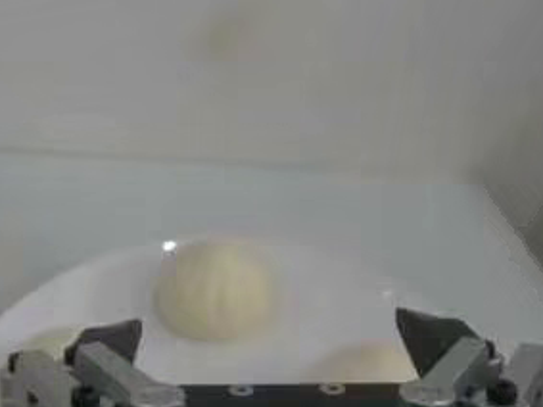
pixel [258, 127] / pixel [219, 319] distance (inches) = 10.7
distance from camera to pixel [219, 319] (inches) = 16.8
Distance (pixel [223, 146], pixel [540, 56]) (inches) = 12.7
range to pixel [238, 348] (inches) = 16.6
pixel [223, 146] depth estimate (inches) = 25.9
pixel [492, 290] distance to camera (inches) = 21.6
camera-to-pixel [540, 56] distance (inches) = 24.3
